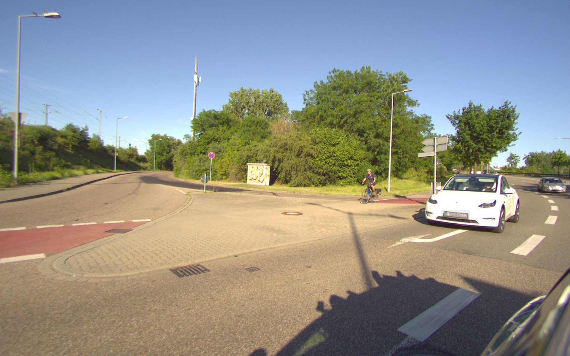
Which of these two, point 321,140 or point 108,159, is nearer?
point 321,140

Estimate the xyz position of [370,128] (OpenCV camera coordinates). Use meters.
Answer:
(9.51, -4.78, 31.39)

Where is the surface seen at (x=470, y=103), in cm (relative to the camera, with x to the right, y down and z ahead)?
(1746, -631, 2712)

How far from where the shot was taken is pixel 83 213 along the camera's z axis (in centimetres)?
902

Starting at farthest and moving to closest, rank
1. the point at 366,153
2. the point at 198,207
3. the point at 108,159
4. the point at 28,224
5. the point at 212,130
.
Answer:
the point at 108,159 > the point at 212,130 > the point at 366,153 > the point at 198,207 > the point at 28,224

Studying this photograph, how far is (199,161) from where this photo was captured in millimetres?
35817

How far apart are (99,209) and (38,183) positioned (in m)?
9.58

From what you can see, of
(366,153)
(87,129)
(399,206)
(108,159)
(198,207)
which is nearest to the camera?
(198,207)

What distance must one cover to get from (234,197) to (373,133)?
20.7 meters

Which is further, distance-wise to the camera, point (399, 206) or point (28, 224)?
point (399, 206)

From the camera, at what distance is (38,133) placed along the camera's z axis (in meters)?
31.5

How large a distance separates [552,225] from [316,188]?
17.4m

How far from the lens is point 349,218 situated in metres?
9.80

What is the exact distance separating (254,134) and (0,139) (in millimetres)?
24673

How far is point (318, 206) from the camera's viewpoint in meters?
12.8

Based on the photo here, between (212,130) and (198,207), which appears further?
(212,130)

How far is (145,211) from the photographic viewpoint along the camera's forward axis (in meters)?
9.94

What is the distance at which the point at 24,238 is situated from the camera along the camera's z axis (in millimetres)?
5875

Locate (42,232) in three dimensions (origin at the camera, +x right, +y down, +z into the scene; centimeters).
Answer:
(-513, 120, 635)

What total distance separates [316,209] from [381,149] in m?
22.5

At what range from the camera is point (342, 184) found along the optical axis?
27.6m

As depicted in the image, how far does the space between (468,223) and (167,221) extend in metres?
8.33

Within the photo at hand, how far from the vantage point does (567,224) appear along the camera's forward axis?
31.3 ft
